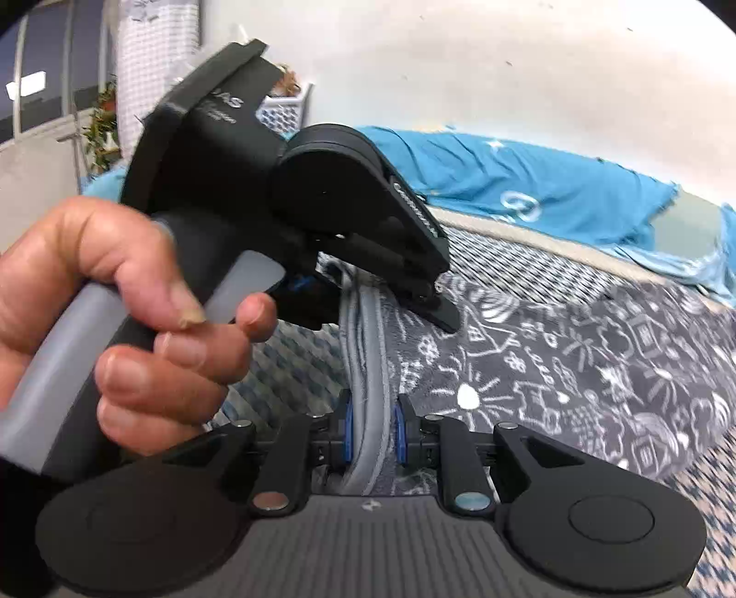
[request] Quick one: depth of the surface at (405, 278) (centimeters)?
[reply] 17.2 centimeters.
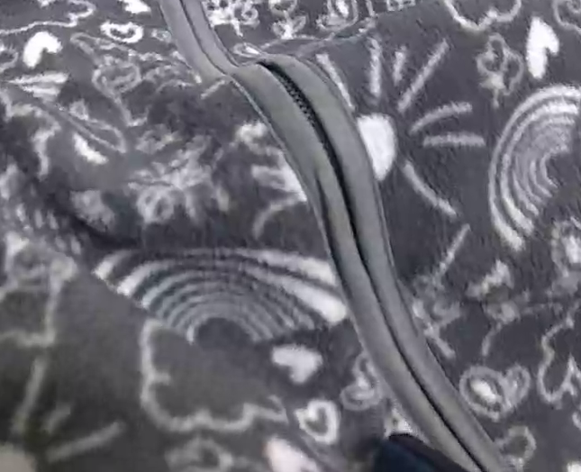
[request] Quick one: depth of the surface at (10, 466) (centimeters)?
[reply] 10.1 centimeters.
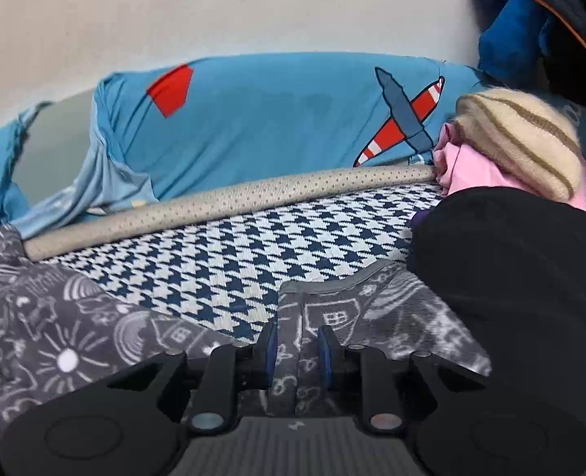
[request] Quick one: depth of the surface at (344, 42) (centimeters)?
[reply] 38.8 centimeters.
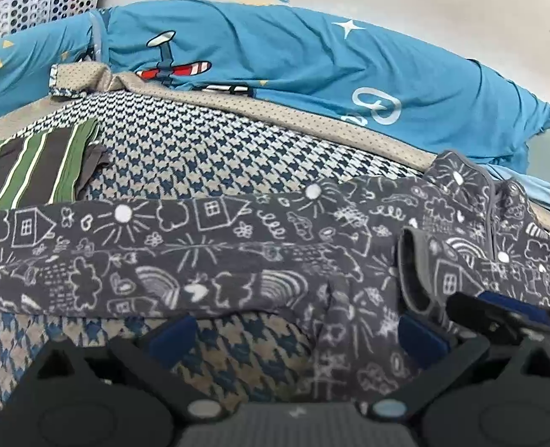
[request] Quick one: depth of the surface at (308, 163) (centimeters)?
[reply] 36.8 centimeters.
